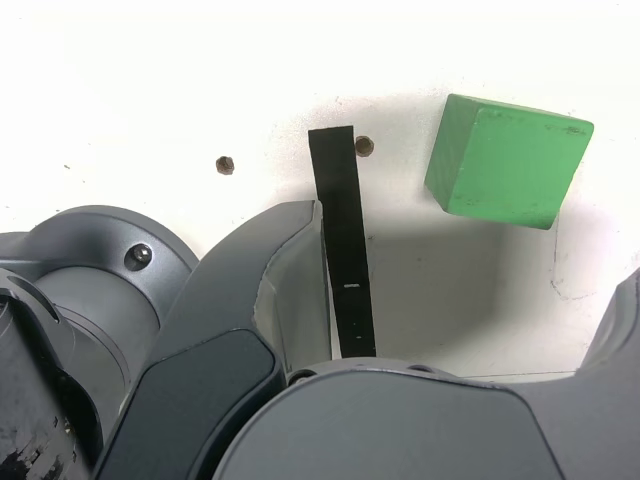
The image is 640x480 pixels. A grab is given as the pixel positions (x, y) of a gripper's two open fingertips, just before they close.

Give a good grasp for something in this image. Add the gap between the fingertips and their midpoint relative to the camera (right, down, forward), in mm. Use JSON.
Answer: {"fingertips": [[440, 242], [509, 31]], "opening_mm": 88, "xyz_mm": [64, -38, 161]}

